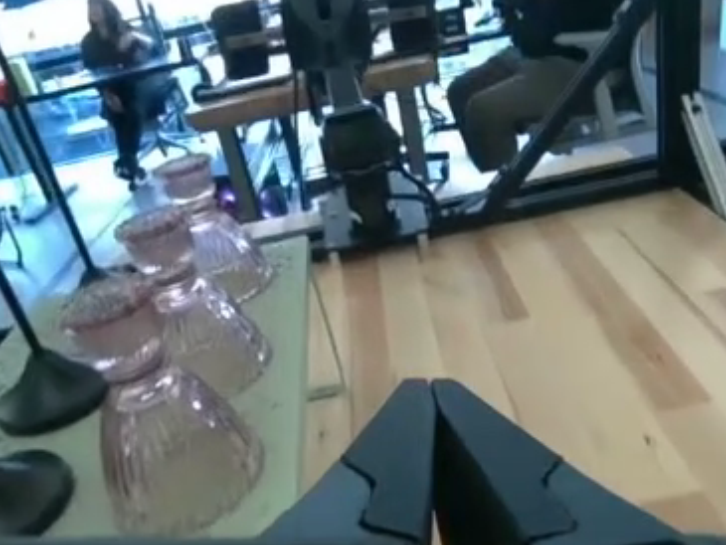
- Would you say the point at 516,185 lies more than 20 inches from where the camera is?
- yep
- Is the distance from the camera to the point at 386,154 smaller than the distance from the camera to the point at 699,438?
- nope
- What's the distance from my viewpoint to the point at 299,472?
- around 11.1 inches
